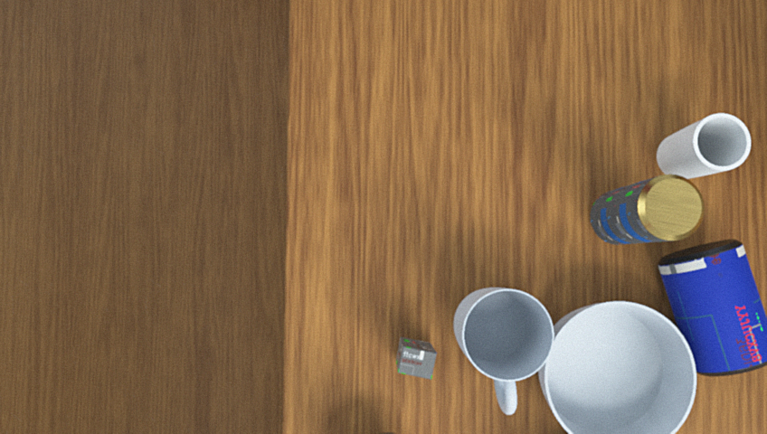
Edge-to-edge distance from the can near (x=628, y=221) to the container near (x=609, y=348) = 0.053 metres
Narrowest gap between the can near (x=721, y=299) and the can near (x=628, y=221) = 0.024 metres
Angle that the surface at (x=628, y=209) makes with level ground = 90°
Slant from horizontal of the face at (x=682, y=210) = 0°
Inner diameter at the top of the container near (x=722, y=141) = 0.043 metres
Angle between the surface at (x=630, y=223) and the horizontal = 90°
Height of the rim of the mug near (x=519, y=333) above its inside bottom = 0.094 metres
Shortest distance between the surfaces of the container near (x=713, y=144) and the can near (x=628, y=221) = 0.037 metres
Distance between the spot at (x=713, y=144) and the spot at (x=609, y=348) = 0.217 metres
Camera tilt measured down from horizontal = 86°
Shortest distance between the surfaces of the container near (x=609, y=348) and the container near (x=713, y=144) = 0.130 metres
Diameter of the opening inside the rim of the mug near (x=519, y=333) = 0.074 metres
